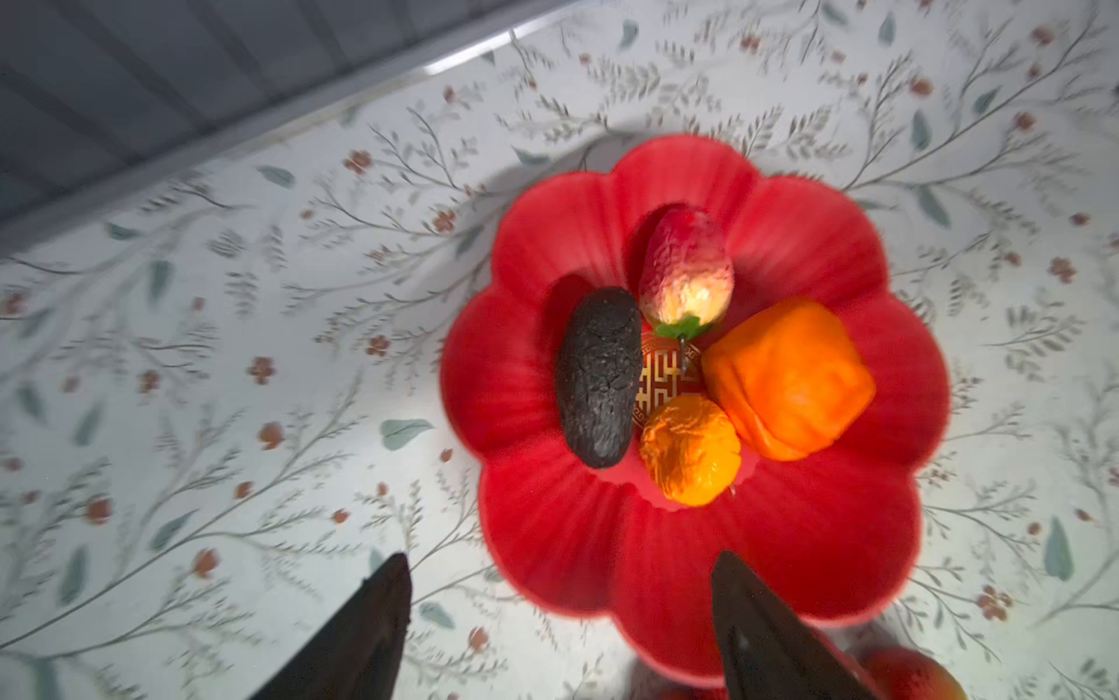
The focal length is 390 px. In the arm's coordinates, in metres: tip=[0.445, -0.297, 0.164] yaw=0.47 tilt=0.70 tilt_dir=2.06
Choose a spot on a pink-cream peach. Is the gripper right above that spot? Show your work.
Pink-cream peach: at (683, 270)
Going straight down, the gripper lands at: (559, 506)
Offset right in the picture ~ 0.067 m
Offset up in the picture ~ 0.114 m
Picture right, in the arm's axes = (cos(yaw), sin(yaw)) = (cos(0.47), sin(0.47)) = (0.892, 0.453)
Picture up, in the arm's axes = (-sin(yaw), cos(yaw)) = (-0.453, 0.892)
Move = offset right * picture right + offset up * picture up = 0.067 * (0.892, 0.453) + 0.114 * (-0.453, 0.892) = (0.008, 0.132) m
Target = tip + move = (0.445, -0.297) + (0.008, 0.132) = (0.453, -0.165) m
Length of the move = sqrt(0.008**2 + 0.132**2) = 0.132 m
Lined up (within 0.02 m)? 0.132 >= 0.02, so no
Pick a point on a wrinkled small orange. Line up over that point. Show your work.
Wrinkled small orange: at (689, 451)
Going straight down, the gripper lands at: (559, 506)
Offset right in the picture ~ 0.064 m
Offset up in the picture ~ 0.027 m
Picture right, in the arm's axes = (cos(yaw), sin(yaw)) = (cos(0.47), sin(0.47)) = (0.892, 0.453)
Picture up, in the arm's axes = (-sin(yaw), cos(yaw)) = (-0.453, 0.892)
Move = offset right * picture right + offset up * picture up = 0.064 * (0.892, 0.453) + 0.027 * (-0.453, 0.892) = (0.045, 0.053) m
Target = tip + move = (0.445, -0.297) + (0.045, 0.053) = (0.490, -0.244) m
Length of the move = sqrt(0.045**2 + 0.053**2) = 0.070 m
Lined up before moving (within 0.02 m)? 0.070 >= 0.02, so no
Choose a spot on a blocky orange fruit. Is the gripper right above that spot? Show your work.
Blocky orange fruit: at (787, 378)
Going straight down, the gripper lands at: (559, 506)
Offset right in the picture ~ 0.106 m
Offset up in the picture ~ 0.057 m
Picture right, in the arm's axes = (cos(yaw), sin(yaw)) = (cos(0.47), sin(0.47)) = (0.892, 0.453)
Picture up, in the arm's axes = (-sin(yaw), cos(yaw)) = (-0.453, 0.892)
Move = offset right * picture right + offset up * picture up = 0.106 * (0.892, 0.453) + 0.057 * (-0.453, 0.892) = (0.069, 0.099) m
Target = tip + move = (0.445, -0.297) + (0.069, 0.099) = (0.514, -0.198) m
Length of the move = sqrt(0.069**2 + 0.099**2) = 0.121 m
Lined up (within 0.02 m)? 0.121 >= 0.02, so no
